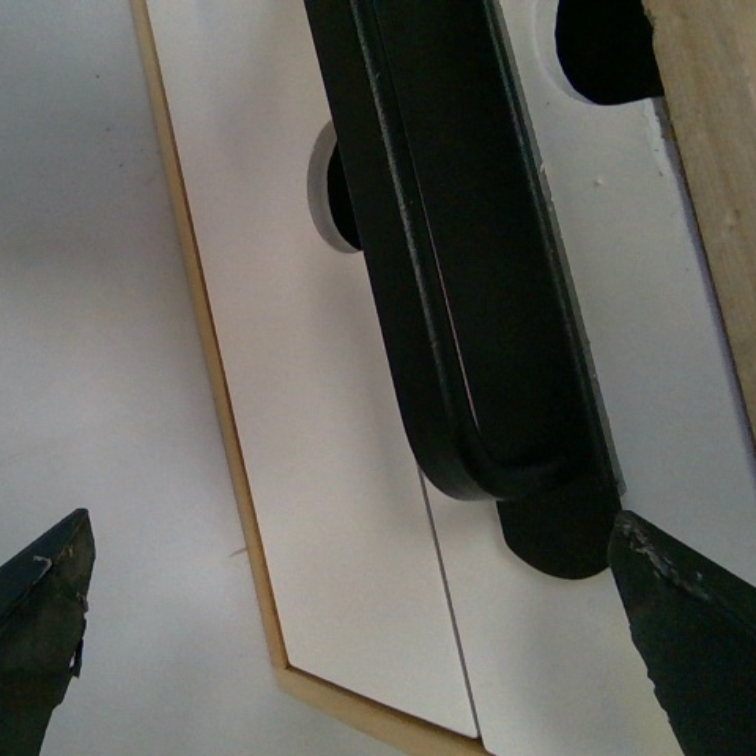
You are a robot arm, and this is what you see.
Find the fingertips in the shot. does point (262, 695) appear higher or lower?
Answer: Point (262, 695) is lower in the shot.
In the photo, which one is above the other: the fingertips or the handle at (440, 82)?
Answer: In the photo, the handle at (440, 82) is above the fingertips.
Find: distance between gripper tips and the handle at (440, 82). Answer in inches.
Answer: That's about 3.6in.
